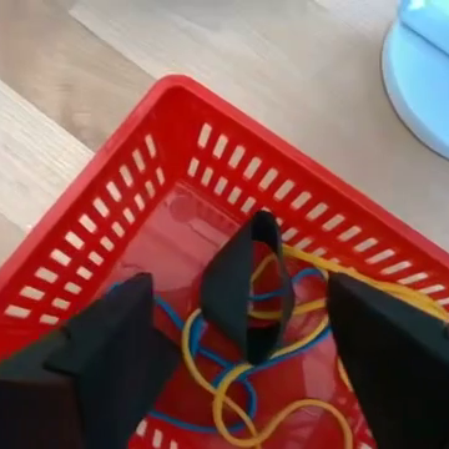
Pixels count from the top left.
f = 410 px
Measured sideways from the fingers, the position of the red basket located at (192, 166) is 1.7 centimeters left.
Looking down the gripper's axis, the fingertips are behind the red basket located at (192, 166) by 7.2 centimeters.
